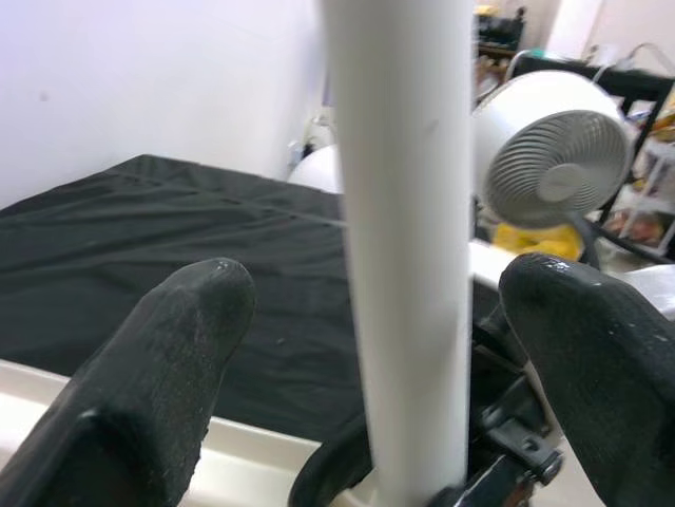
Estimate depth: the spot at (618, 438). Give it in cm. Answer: approximately 6.7 cm
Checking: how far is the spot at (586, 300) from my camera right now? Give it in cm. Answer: approximately 7.3 cm
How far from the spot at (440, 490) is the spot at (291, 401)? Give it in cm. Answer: approximately 24.4 cm
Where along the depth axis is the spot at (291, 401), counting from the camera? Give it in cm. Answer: approximately 35.4 cm
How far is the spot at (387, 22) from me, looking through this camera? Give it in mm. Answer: approximately 71 mm
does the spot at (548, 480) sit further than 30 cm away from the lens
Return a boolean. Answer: false
